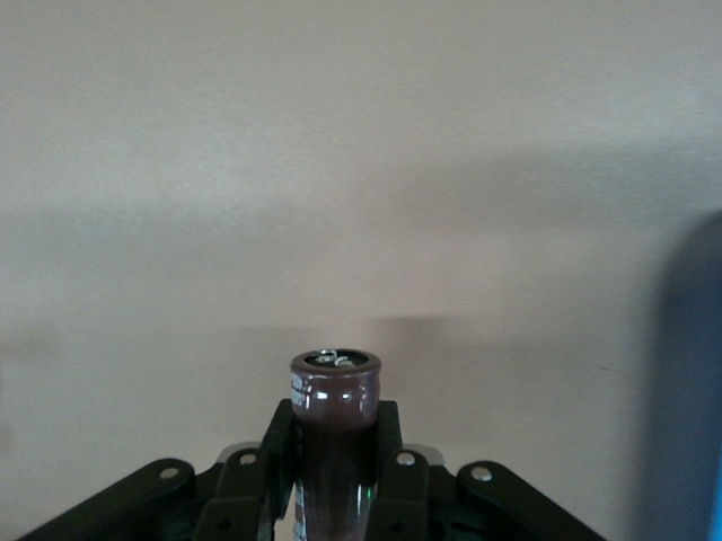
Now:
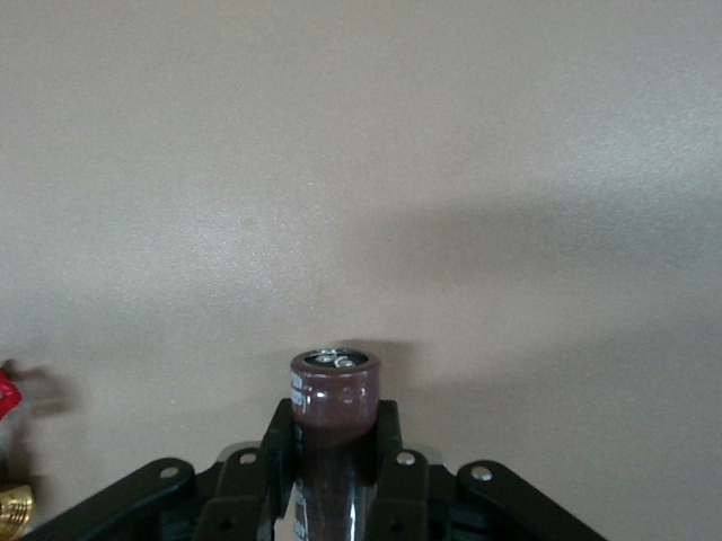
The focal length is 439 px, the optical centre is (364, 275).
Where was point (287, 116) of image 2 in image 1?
[157, 171]
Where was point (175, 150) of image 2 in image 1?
[65, 187]
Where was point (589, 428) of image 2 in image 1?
hidden
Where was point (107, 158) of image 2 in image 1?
[7, 186]
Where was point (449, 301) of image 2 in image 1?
[282, 336]
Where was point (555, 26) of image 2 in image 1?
[380, 122]
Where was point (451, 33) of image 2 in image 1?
[294, 116]
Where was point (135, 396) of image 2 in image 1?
[36, 380]
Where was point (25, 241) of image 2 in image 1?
out of view
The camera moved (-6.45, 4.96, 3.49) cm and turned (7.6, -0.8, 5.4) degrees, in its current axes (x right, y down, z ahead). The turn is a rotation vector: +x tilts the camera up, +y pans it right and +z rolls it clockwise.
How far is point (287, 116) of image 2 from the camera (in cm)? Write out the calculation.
Match in image 1: (157, 171)
Lens distortion: small
With the camera's turn undone = (157, 171) rotated by (-7.6, 0.8, -5.4) degrees = (162, 250)
Disparity in y = 250 − 116 = 134 px
Pixels from centre = 250 − 275 = -25 px
Depth = (focal length × move down − pixels from centre × move ahead) / disparity = (439 × 4.96 − (-25) × 3.49) / 134 = (2177.44 − (-87.25)) / 134 = 2264.69 / 134 = 16.9 cm
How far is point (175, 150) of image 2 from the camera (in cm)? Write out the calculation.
Match in image 1: (65, 187)
Lens distortion: small
With the camera's turn undone = (65, 187) rotated by (-7.6, 0.8, -5.4) degrees = (74, 274)
Disparity in y = 274 − 150 = 124 px
Pixels from centre = 274 − 275 = -1 px
Depth = (focal length × move down − pixels from centre × move ahead) / disparity = (439 × 4.96 − (-1) × 3.49) / 124 = (2177.44 − (-3.49)) / 124 = 2180.93 / 124 = 17.6 cm
